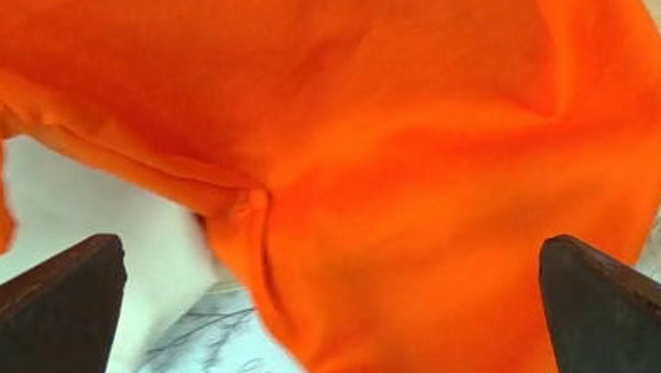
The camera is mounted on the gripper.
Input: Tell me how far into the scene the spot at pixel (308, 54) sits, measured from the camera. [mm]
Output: 300 mm.
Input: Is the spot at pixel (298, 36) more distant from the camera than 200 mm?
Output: Yes.
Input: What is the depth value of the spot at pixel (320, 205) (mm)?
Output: 329 mm.
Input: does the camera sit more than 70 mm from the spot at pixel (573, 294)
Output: Yes.
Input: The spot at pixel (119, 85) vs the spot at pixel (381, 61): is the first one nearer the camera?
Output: Yes.
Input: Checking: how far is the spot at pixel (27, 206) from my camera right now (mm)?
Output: 332 mm.
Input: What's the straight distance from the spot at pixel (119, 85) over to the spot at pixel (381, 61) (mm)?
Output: 110 mm.
